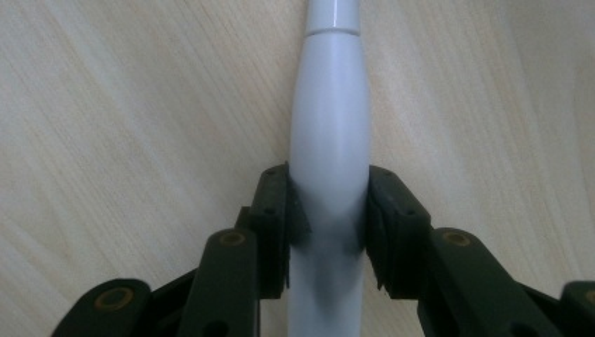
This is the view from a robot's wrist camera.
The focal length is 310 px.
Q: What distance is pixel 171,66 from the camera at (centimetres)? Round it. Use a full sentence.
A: The camera is separated from pixel 171,66 by 10 centimetres.
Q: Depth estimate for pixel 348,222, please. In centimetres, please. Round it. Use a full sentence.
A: From where the picture was taken, pixel 348,222 is about 9 centimetres away.
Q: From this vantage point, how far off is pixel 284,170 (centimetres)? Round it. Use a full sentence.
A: The distance from the camera to pixel 284,170 is 10 centimetres.
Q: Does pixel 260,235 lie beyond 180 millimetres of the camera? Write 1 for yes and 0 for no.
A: 0
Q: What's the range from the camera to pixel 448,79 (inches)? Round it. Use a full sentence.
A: Looking through the camera, pixel 448,79 is about 4 inches away.
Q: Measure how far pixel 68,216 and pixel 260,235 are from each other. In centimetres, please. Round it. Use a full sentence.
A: The distance from pixel 68,216 to pixel 260,235 is 8 centimetres.
